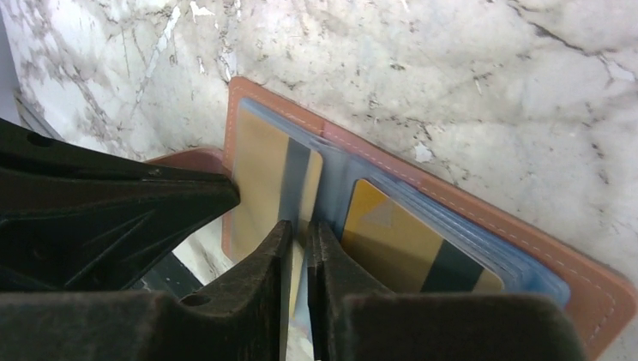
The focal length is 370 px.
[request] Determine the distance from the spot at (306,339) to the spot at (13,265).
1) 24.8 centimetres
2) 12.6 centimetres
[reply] 2)
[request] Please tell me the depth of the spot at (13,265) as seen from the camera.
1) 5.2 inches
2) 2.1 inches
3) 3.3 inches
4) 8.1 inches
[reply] 1)
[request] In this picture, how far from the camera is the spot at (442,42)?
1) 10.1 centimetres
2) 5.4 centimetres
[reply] 1)
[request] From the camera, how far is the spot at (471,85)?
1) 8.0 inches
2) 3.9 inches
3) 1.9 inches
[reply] 2)
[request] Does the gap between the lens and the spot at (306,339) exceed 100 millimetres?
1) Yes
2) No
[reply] 1)
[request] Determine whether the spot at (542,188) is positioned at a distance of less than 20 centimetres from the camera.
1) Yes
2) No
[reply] 1)
